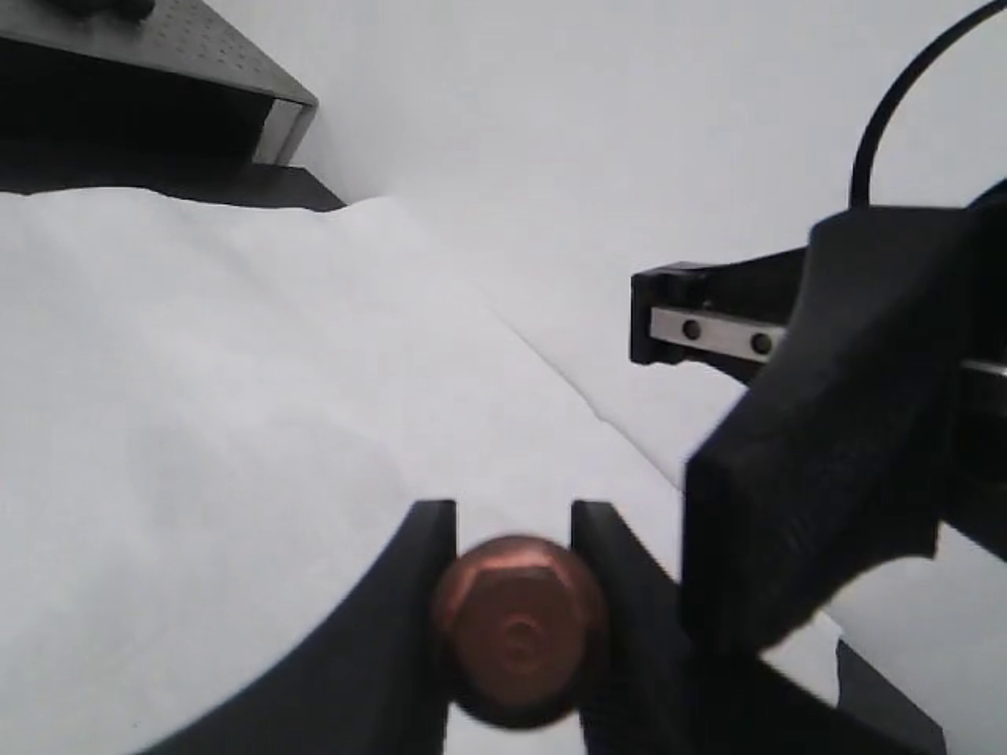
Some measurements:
Would a ruler show the copper bolt as wider than 1.5 inches? Return JSON.
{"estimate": false}

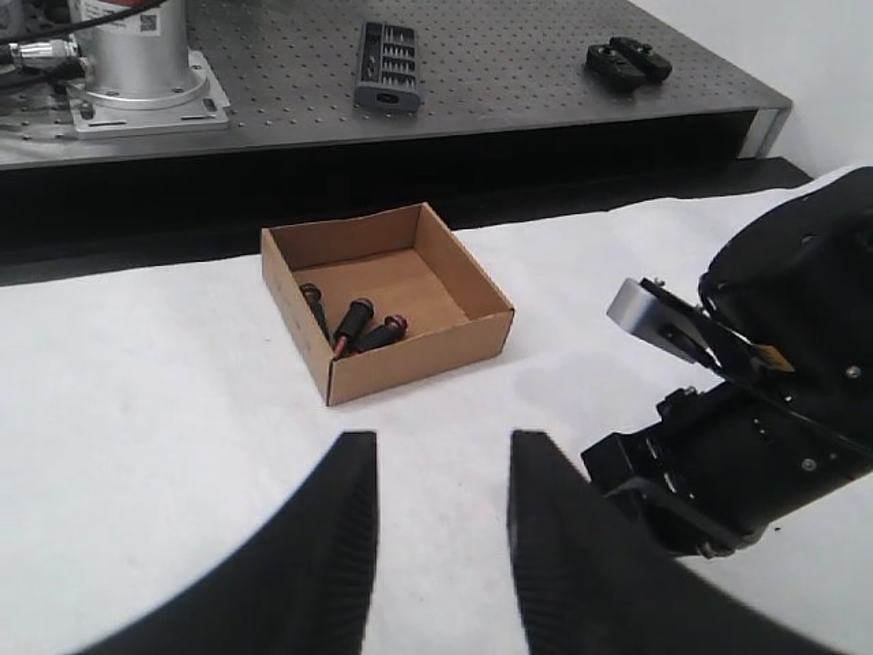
Would a ruler show the brown cardboard box as wider than 4.4 inches? Return JSON.
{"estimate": true}

